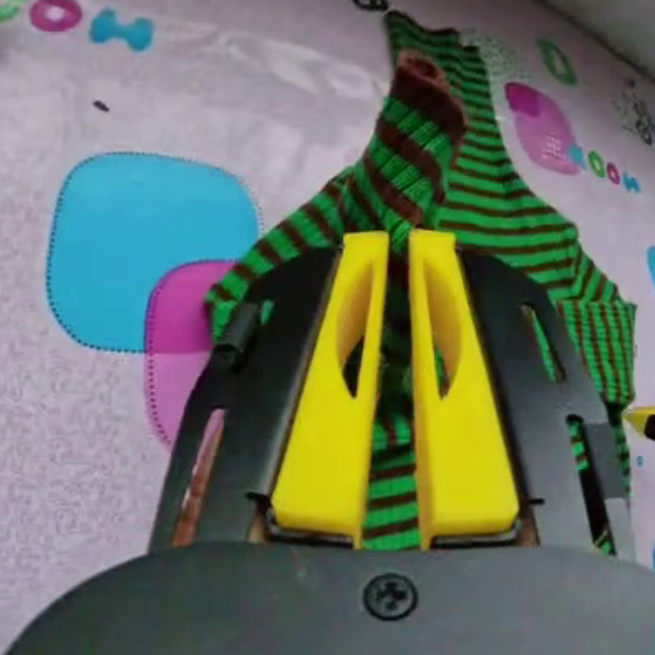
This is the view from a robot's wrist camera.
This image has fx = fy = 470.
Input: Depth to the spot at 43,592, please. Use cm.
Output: 18.2 cm, roughly.
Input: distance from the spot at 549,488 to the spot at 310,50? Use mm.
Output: ~333 mm
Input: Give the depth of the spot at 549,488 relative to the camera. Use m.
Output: About 0.066 m.
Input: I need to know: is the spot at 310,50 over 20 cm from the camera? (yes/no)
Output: yes
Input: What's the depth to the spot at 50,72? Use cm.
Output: Estimated at 21.8 cm.
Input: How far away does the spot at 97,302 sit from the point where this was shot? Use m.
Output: Looks like 0.218 m.
